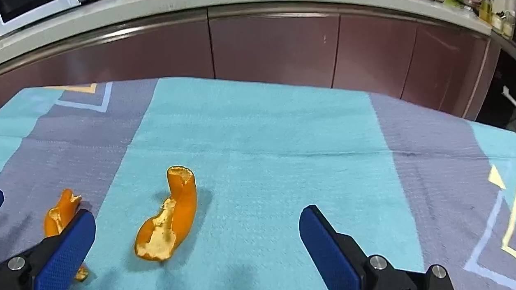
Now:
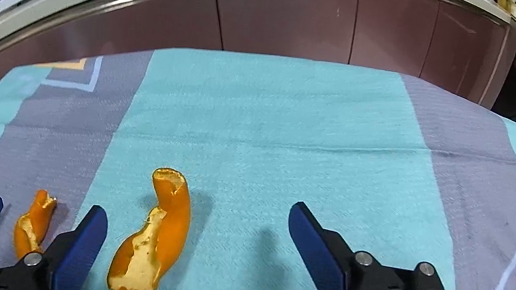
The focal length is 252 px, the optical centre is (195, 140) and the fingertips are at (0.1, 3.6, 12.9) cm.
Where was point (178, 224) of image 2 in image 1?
[188, 207]
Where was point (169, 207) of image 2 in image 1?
[180, 196]
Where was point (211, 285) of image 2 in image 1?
[214, 255]
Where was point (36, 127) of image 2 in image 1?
[54, 141]
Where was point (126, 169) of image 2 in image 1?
[140, 172]
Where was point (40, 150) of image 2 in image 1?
[60, 159]
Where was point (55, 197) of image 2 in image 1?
[80, 195]
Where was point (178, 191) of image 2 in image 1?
[188, 182]
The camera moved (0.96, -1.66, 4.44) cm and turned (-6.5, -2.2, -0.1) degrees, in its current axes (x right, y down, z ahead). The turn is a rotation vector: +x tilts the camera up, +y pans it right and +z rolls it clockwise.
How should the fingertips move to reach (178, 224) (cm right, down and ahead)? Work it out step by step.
Same point in image 1: (188, 207)
Lens distortion: small
With the camera's turn undone = (188, 207) rotated by (6.5, 2.2, 0.1) degrees = (198, 177)
Shift in y = 177 − 224 = -47 px
Pixels from centre = 177 − 140 = 37 px
Depth = (focal length × move down − pixels from centre × move ahead) ÷ shift = (252 × (-1.66) − 37 × 4.44) ÷ (-47) = (-418.32 − 164.28) ÷ (-47) = -582.6 ÷ (-47) = 12.4 cm
Right of the camera ≈ -0.9 cm
Down from the camera ≈ 4.3 cm
From the fingertips = (right, down, depth) − fingertips = (-0.9, 4.3, 12.4) − (0.1, 3.6, 12.9) = (-1.0, 0.7, -0.5) cm
Between the fingers? yes
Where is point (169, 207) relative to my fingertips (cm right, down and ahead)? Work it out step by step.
Same point in image 1: (180, 196)
Lens distortion: small
With the camera's turn undone = (180, 196) rotated by (6.5, 2.2, 0.1) degrees = (190, 167)
Shift in y = 167 − 207 = -40 px
Pixels from centre = 167 − 140 = 27 px
Depth = (focal length × move down − pixels from centre × move ahead) ÷ shift = (252 × (-1.66) − 27 × 4.44) ÷ (-40) = (-418.32 − 119.88) ÷ (-40) = -538.2 ÷ (-40) = 13.5 cm
Right of the camera = (x − centre x) × depth ÷ focal length = (169 − 195) × 13.5 ÷ 252 = -1.4 cm
Down from the camera = (y − centre y) × depth ÷ focal length = (207 − 140) × 13.5 ÷ 252 = 3.6 cm
From the fingertips = (right, down, depth) − fingertips = (-1.4, 3.6, 13.5) − (0.1, 3.6, 12.9) = (-1.5, 0.0, 0.6) cm
Between the fingers? yes
